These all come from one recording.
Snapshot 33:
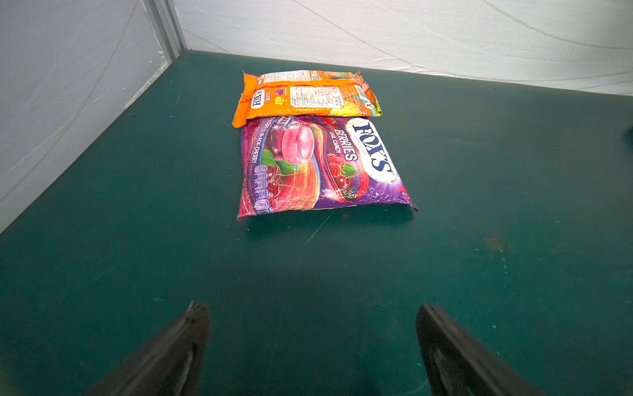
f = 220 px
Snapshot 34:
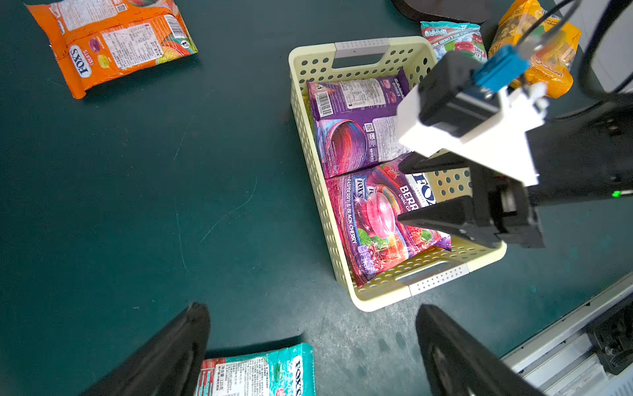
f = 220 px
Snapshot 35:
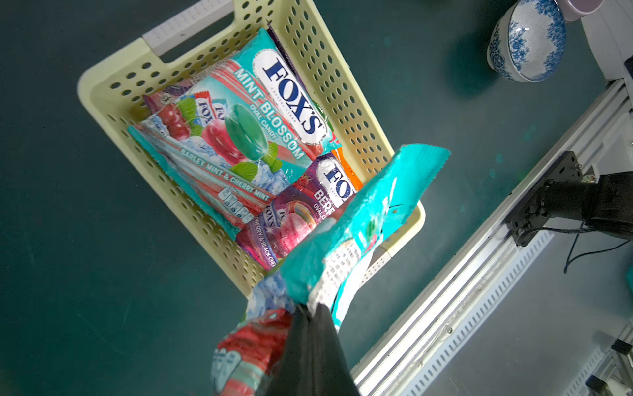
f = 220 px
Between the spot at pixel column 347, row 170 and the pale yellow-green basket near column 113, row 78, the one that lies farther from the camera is the spot at pixel column 347, row 170.
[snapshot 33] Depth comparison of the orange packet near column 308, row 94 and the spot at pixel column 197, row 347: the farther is the orange packet near column 308, row 94.
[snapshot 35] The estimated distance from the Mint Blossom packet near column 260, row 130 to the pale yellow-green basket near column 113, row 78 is 120 mm.
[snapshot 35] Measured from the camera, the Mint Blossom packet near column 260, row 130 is 222 mm away.
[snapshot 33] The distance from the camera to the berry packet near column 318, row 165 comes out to 195 mm.
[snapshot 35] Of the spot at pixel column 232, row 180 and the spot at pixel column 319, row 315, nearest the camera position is the spot at pixel column 319, row 315.
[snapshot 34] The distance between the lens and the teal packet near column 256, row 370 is 249 mm.
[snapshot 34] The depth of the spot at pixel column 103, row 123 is 288 mm.
